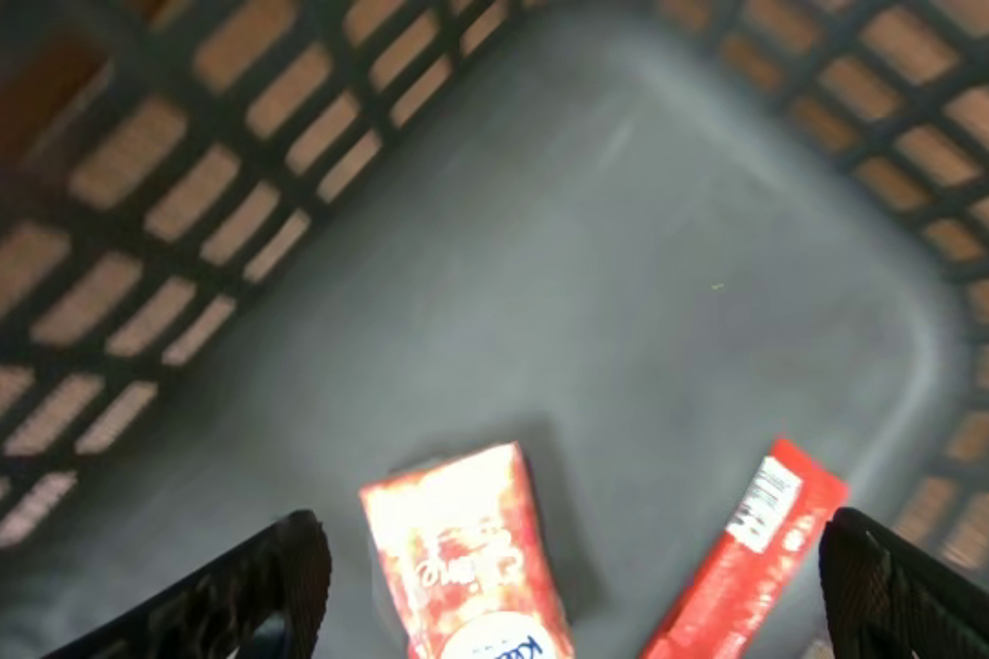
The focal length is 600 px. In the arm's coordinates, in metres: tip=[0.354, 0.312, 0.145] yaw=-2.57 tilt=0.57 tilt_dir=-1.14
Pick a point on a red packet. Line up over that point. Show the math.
Red packet: pixel (793, 496)
Spot straight below the gripper: (544, 456)
Error right in the image ≈ 0.096 m
Error up in the image ≈ -0.015 m
Image right, in the arm's axes = (cos(yaw), sin(yaw)) = (cos(-2.57), sin(-2.57)) = (-0.841, -0.541)
Image up, in the arm's axes = (-sin(yaw), cos(yaw)) = (0.541, -0.841)
Move = error right × image right + error up × image up = 0.096 × (-0.841, -0.541) + (-0.015) × (0.541, -0.841) = (-0.089, -0.039) m
New position = tip + move = (0.354, 0.312) + (-0.089, -0.039) = (0.265, 0.273) m
Distance to move = √((-0.089)² + (-0.039)²) = 0.097 m
Lined up already (within 0.02 m)? 0.097 ≥ 0.02, so no
